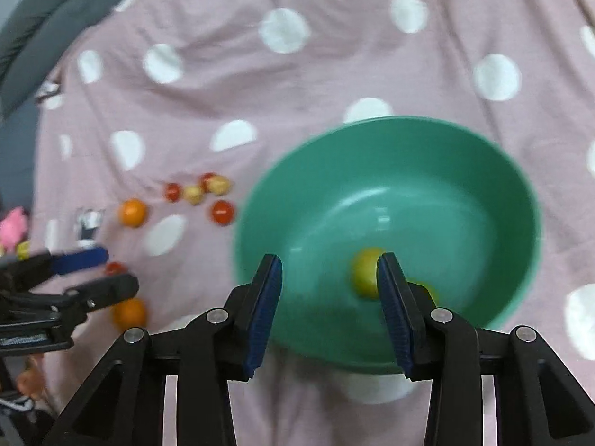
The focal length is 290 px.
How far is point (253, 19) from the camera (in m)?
0.362
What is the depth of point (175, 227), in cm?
34.7
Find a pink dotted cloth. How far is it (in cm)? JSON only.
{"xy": [305, 17], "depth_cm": 37.1}
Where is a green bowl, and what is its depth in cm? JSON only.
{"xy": [418, 188], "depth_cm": 26.9}
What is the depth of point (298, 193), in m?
0.255
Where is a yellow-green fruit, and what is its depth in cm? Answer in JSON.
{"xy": [365, 261], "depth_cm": 21.3}
